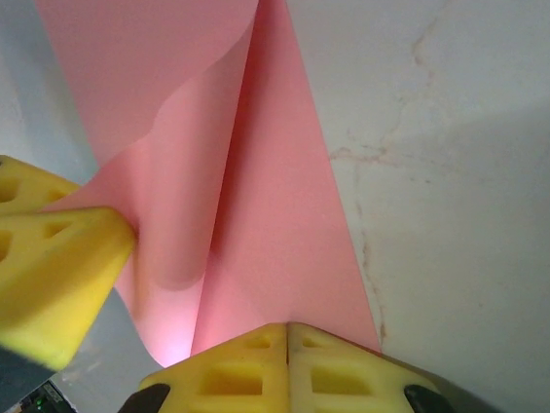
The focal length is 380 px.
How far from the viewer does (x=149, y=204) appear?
94 mm

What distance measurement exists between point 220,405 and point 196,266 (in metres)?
0.04

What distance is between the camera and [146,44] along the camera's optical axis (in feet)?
0.33

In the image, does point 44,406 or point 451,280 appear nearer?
point 451,280

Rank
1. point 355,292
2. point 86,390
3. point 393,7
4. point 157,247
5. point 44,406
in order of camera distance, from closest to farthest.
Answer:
point 393,7
point 355,292
point 157,247
point 86,390
point 44,406

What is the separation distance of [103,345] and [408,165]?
0.21 m

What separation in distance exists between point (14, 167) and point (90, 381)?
226mm

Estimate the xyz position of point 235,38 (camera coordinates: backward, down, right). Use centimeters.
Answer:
(-7.7, -3.4, -0.8)

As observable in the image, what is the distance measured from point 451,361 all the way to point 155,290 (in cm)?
7.5

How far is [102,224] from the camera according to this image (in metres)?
0.10

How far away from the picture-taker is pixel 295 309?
0.09 m

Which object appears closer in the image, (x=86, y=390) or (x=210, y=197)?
(x=210, y=197)

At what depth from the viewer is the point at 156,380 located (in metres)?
0.07

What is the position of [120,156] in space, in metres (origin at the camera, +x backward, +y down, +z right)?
(-0.095, -0.012, -0.038)

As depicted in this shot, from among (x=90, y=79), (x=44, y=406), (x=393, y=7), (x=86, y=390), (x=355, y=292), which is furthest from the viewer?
(x=44, y=406)

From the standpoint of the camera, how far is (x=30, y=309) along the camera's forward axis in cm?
8.4

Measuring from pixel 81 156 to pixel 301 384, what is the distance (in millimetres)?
133

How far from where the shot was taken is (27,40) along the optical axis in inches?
6.21

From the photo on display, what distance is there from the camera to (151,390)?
6.3 cm

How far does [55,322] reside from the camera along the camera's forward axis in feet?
0.30

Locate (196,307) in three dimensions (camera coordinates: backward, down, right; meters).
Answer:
(-0.112, 0.029, -0.023)

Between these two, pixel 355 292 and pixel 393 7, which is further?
pixel 355 292

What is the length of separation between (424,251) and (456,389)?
2.6cm
